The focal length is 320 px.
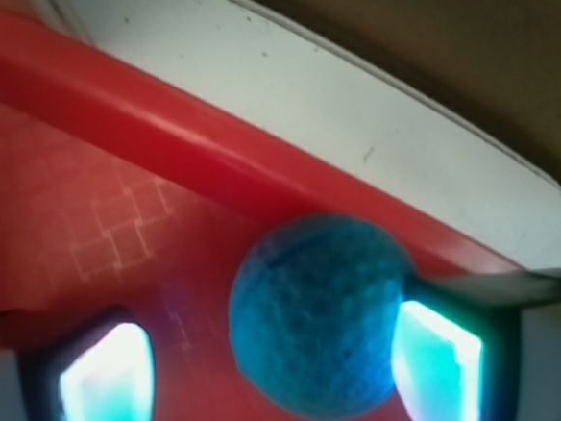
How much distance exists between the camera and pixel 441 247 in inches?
3.74

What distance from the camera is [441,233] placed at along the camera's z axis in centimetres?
9.6

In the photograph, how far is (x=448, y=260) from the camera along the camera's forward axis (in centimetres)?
9.5

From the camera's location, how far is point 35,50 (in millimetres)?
76
